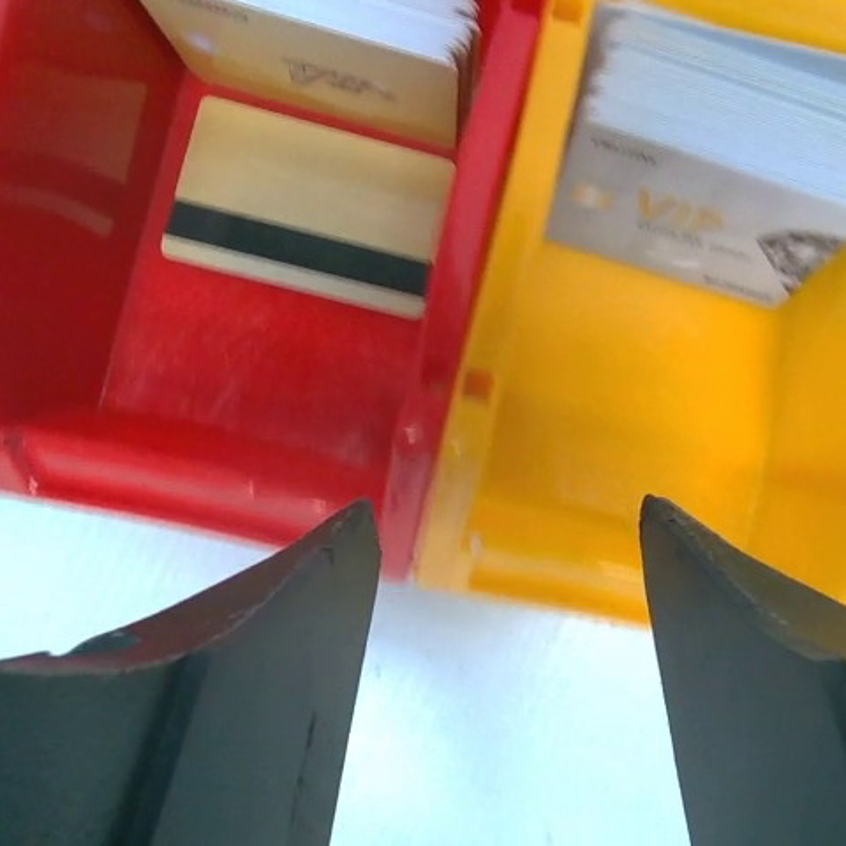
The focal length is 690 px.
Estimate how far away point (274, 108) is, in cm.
22.2
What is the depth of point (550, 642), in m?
0.232
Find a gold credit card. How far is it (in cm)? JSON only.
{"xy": [296, 203], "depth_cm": 22.3}
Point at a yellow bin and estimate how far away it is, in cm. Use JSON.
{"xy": [794, 423], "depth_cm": 22.2}
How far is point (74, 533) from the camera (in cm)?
21.9
